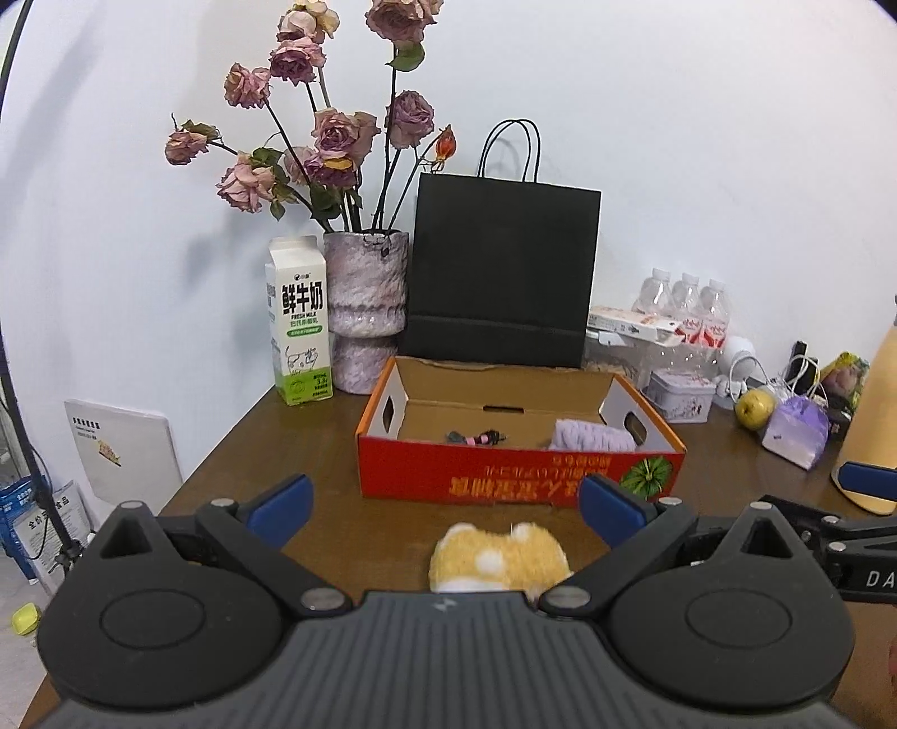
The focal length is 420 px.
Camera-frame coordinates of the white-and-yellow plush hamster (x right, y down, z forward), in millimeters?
(16, 122, 256)

